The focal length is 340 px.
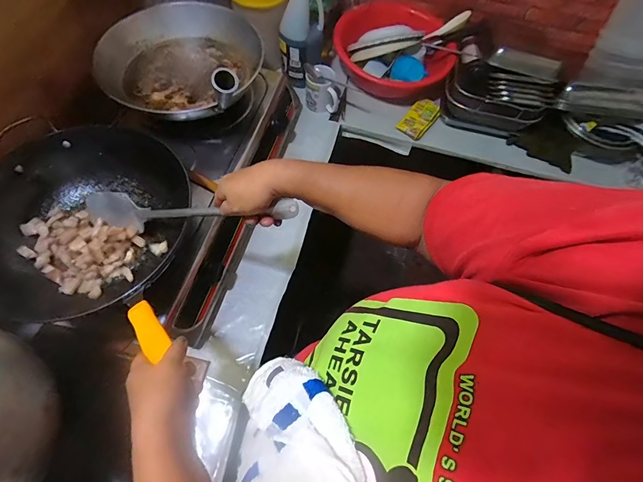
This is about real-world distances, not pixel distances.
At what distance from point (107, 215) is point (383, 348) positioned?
58.7cm

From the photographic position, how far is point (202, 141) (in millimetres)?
809

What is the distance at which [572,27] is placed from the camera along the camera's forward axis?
3.737ft

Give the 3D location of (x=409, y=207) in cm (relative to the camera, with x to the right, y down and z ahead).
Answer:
(9.8, -3.7, 38.1)

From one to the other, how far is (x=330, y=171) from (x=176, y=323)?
0.469 meters

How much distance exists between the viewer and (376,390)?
0.734ft

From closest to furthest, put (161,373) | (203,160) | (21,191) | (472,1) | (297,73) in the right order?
1. (161,373)
2. (21,191)
3. (203,160)
4. (297,73)
5. (472,1)

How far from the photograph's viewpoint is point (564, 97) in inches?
36.20

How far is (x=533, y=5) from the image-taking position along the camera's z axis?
3.538ft

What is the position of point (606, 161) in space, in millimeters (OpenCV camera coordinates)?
(797, -222, 963)

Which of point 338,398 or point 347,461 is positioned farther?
point 338,398

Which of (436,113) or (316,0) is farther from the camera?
(436,113)

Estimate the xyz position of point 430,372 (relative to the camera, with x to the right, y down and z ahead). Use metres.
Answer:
(0.065, 0.079, 0.206)

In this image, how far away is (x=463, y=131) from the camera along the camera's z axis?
3.299 ft

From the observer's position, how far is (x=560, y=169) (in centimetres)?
98.5

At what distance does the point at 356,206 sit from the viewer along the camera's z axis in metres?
0.393

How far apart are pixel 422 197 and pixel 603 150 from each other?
0.897 m

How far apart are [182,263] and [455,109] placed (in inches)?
31.35

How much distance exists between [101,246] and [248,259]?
290 millimetres

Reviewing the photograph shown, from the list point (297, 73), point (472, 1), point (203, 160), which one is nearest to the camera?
point (203, 160)

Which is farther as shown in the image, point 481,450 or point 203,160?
point 203,160

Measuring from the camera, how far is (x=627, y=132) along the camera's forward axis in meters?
0.921

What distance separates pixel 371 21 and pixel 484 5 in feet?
1.152
